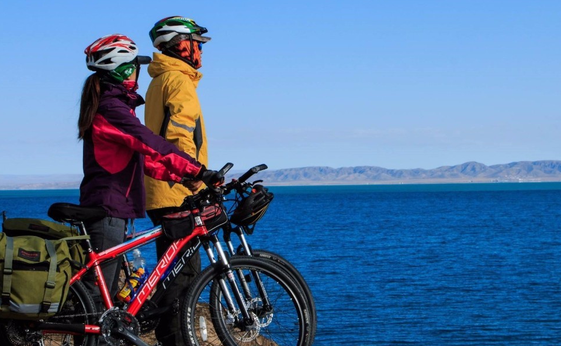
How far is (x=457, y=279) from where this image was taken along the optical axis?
119ft

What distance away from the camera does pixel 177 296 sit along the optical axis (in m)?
5.74

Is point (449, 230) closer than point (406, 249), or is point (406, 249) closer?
point (406, 249)

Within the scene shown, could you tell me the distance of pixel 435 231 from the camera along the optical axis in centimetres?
7235

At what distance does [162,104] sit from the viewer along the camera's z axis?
605 cm

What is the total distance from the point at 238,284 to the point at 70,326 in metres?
1.13

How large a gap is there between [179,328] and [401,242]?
53762 mm

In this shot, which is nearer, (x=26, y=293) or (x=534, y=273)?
(x=26, y=293)

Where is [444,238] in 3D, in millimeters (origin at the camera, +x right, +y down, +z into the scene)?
(13030, 5229, 62355)

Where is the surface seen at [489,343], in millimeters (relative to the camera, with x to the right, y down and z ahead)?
(5895, 4795, 22051)

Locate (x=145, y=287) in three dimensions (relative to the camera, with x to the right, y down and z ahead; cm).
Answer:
(-91, 77, 537)

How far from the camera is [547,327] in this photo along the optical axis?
24765 mm

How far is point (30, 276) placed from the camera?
4.87m

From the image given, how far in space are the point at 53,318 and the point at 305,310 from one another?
5.43ft

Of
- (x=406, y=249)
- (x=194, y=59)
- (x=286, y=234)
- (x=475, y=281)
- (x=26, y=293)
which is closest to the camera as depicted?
(x=26, y=293)

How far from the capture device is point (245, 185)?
531cm

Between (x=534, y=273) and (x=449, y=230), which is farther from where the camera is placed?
(x=449, y=230)

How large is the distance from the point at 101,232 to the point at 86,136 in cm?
67

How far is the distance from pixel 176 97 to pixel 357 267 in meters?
34.9

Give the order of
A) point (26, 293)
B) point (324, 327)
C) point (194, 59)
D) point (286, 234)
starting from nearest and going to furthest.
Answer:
1. point (26, 293)
2. point (194, 59)
3. point (324, 327)
4. point (286, 234)

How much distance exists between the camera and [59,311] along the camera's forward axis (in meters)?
5.22

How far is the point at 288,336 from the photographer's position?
18.7 feet

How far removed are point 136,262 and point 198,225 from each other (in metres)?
0.66
